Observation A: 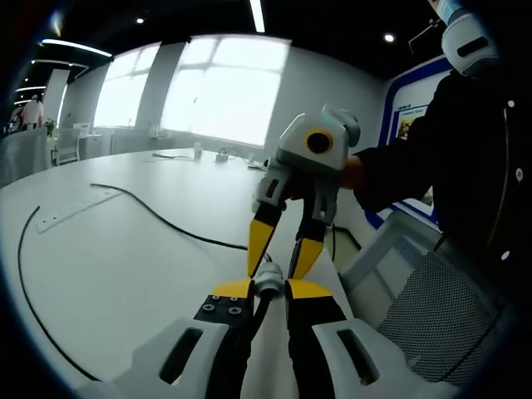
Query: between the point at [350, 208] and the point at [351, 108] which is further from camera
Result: The point at [350, 208].
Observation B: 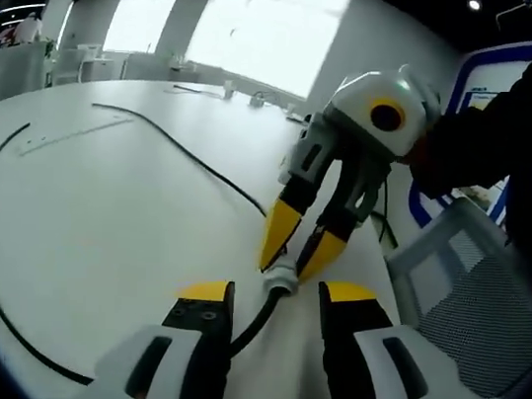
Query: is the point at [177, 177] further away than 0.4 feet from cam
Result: Yes.
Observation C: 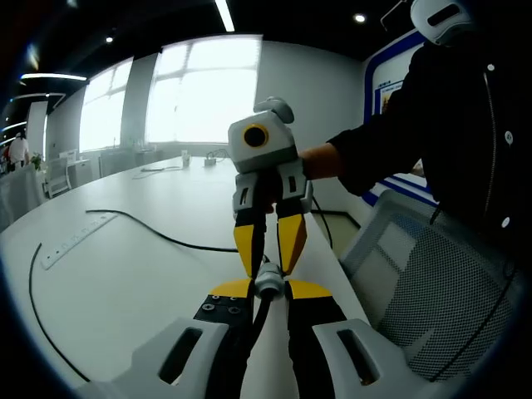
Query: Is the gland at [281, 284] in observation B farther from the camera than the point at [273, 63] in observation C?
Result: No.
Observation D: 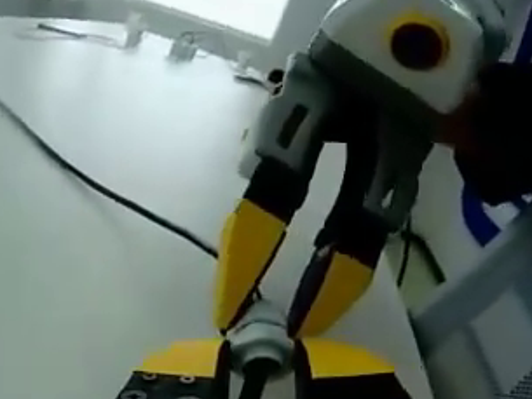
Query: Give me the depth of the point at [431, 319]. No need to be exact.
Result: 1 foot.
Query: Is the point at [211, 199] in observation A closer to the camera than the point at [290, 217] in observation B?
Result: No.
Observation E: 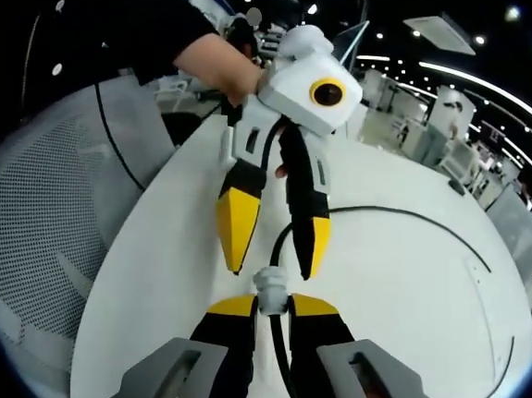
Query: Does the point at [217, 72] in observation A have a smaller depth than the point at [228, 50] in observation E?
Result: No.
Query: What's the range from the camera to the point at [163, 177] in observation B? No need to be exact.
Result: 1 foot.
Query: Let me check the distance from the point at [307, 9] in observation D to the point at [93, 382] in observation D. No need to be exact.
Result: 8 feet.
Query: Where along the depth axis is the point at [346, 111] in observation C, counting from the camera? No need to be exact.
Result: 7 feet.
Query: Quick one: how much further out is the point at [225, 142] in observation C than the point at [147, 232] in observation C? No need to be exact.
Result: 6 feet.
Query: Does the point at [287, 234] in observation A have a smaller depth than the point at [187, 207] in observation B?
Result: No.
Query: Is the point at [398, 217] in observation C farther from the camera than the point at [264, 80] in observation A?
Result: No.
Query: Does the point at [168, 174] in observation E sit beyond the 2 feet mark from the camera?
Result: No.
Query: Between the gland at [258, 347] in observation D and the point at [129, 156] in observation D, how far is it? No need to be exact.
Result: 1 foot.
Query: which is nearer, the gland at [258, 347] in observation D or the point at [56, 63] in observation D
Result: The gland at [258, 347] in observation D.
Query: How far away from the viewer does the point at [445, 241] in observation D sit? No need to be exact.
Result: 8 feet.
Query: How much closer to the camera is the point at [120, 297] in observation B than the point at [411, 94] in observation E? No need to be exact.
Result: 12 feet.
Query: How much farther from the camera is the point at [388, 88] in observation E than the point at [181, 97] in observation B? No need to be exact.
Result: 11 feet.
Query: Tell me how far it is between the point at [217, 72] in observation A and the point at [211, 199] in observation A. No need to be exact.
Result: 8 feet.
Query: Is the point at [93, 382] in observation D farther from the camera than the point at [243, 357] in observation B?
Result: Yes.
